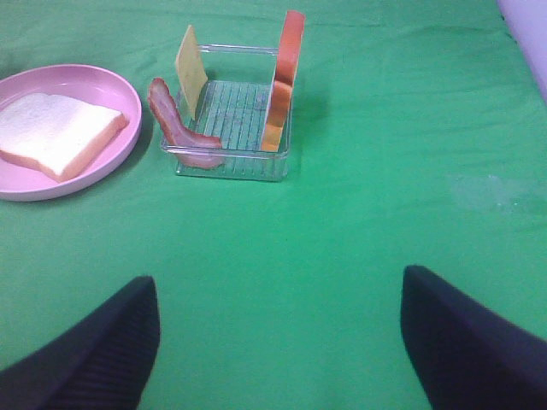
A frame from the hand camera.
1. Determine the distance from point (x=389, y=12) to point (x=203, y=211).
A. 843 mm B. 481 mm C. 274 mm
B. 481 mm
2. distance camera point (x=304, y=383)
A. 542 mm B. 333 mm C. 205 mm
B. 333 mm
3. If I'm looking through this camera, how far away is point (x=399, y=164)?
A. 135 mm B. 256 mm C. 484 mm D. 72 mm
C. 484 mm
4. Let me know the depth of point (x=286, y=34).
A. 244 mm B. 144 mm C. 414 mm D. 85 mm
C. 414 mm
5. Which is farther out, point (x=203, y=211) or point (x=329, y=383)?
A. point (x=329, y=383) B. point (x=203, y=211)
B. point (x=203, y=211)
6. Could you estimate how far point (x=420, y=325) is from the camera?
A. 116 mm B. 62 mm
A. 116 mm
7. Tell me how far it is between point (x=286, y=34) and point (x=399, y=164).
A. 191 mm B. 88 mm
A. 191 mm
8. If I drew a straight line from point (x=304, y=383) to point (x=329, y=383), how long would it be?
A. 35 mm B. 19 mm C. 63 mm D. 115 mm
B. 19 mm
